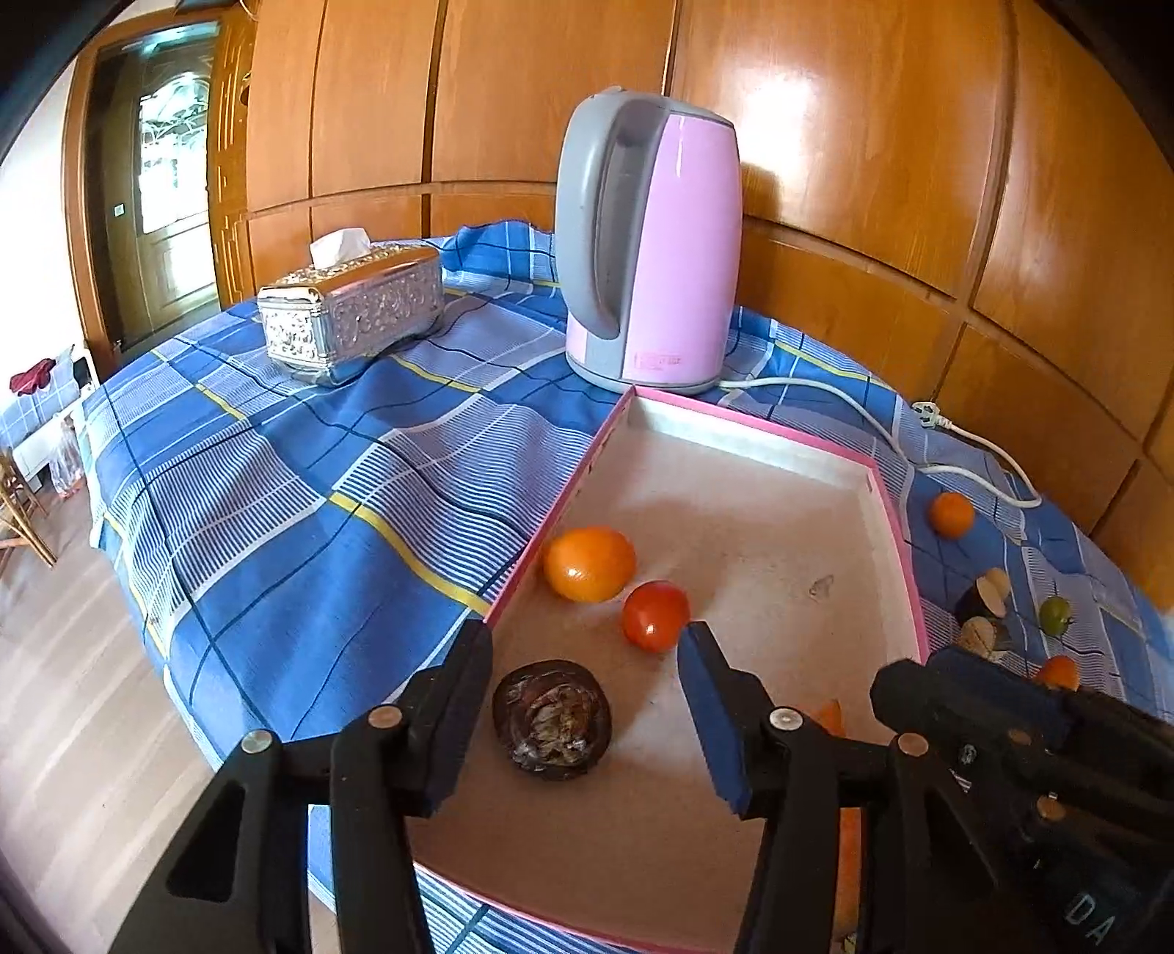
Of the two objects the dark brown round fruit at (552, 713) and the silver box at (332, 319), which is shorter lengthwise in real life?
The dark brown round fruit.
Direction check: does moving the silver box at (332, 319) to the dark brown round fruit at (552, 713) mean going left or right in the image?
Right.
Is the small orange fruit at (588, 564) narrow enough to fit in the gripper, which opens to 18 mm? Yes or no?
No.
If the robot picked up the silver box at (332, 319), would it need to carry it left or right to reach the pink kettle?
Right.
is the pink tray at (735, 508) left or right of the silver box at (332, 319) in this picture?
Right.
Compared to the silver box at (332, 319), does the small orange fruit at (588, 564) lie to the left or the right in this wrist-camera image?
Right.
To get to the pink tray at (735, 508), does the pink kettle need to travel up or down in the frame?
Down.
